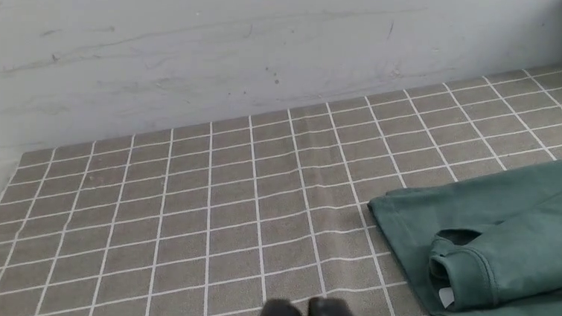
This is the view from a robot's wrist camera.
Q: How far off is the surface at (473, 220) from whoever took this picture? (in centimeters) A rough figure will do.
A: 56 cm.
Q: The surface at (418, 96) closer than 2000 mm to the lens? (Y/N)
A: Y
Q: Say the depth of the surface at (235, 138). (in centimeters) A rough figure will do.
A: It's about 77 cm away.
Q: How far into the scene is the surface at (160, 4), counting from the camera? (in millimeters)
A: About 746 mm.
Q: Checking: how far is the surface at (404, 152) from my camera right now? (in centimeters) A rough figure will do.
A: 68 cm, roughly.
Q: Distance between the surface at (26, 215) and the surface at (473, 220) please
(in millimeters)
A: I'd say 446 mm.
